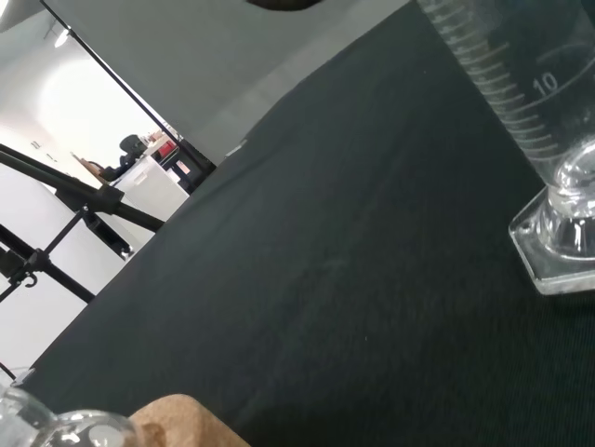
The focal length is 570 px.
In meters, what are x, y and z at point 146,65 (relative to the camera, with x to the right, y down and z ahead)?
(-0.573, -0.593, 2.134)

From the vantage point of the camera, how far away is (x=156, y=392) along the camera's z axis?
0.288m

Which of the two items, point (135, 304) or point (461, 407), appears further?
point (135, 304)

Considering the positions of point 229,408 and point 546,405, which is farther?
point 229,408

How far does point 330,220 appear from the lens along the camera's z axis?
0.304 metres

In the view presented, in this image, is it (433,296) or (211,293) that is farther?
(211,293)

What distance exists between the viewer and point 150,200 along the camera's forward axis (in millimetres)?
2704

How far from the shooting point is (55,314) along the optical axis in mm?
2098

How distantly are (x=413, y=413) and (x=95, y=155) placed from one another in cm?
817.4

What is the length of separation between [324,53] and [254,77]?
0.954 ft

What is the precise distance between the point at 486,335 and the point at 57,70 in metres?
8.212

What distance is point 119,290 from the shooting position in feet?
1.974

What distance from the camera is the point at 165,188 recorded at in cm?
277.7

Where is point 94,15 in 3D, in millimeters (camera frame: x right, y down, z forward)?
(-747, -760, 2083)

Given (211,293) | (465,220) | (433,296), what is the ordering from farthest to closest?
(211,293) > (465,220) > (433,296)

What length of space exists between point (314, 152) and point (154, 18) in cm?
173.4

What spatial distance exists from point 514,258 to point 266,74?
6.127ft

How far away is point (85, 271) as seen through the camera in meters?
2.375

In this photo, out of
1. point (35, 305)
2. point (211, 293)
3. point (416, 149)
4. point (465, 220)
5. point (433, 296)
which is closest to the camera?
point (433, 296)

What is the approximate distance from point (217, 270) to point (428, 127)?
171mm

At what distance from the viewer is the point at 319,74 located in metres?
0.820

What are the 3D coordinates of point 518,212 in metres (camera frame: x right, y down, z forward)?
(0.070, -0.004, 0.182)

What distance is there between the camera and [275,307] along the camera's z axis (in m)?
0.264
